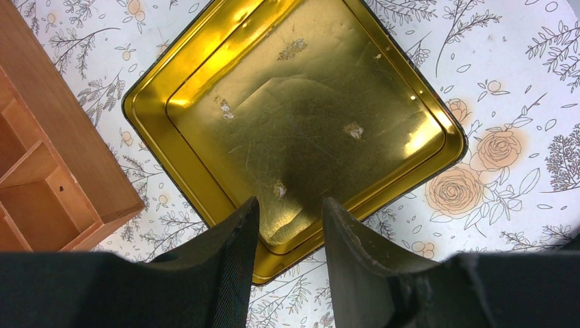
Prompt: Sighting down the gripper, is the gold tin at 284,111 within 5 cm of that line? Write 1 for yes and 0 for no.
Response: 1

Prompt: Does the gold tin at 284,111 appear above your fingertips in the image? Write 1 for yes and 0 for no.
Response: 1.

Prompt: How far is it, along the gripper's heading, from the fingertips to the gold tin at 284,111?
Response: 10.1 cm.

